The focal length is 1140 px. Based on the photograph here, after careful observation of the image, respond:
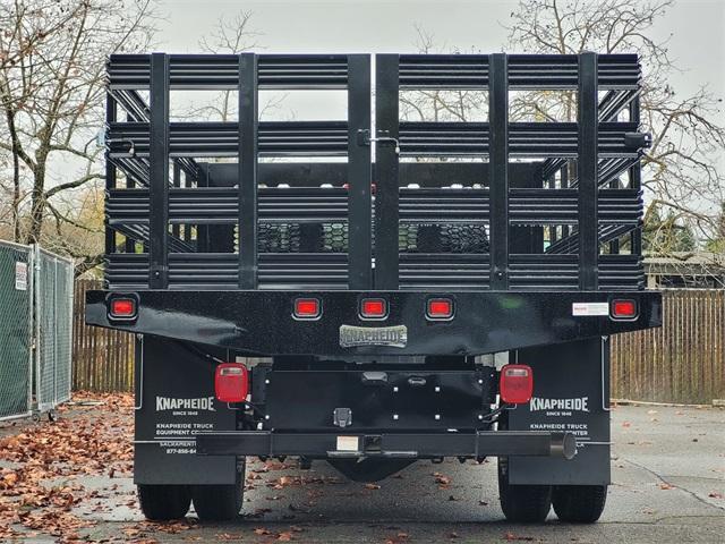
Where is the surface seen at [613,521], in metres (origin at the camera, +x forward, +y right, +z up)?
(8.20, 1.80, -1.80)

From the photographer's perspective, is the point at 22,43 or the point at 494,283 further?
the point at 22,43

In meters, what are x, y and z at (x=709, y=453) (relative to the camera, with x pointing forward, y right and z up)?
(13.03, 3.96, -2.08)

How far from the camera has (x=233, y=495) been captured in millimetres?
8031

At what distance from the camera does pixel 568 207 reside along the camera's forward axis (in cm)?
682

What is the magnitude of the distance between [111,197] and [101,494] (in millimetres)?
3506

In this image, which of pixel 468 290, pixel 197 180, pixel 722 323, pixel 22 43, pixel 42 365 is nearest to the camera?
pixel 468 290

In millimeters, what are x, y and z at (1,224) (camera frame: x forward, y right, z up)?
(22031, -6964, 907)

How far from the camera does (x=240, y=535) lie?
749 centimetres

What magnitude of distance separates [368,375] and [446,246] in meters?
1.13

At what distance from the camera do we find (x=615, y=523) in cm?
815

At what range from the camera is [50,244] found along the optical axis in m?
22.4

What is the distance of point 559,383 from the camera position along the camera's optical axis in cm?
726

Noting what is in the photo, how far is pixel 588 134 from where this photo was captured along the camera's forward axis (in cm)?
686

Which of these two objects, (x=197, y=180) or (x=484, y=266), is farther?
(x=197, y=180)

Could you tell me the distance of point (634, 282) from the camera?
6.89m

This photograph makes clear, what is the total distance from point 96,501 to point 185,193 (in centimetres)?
333

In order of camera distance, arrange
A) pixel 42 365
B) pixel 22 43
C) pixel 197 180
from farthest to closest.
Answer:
pixel 42 365, pixel 22 43, pixel 197 180

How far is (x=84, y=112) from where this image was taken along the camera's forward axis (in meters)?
19.8

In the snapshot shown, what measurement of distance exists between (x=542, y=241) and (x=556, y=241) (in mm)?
649

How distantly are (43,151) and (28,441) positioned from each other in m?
9.17

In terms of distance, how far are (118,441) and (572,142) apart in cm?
819
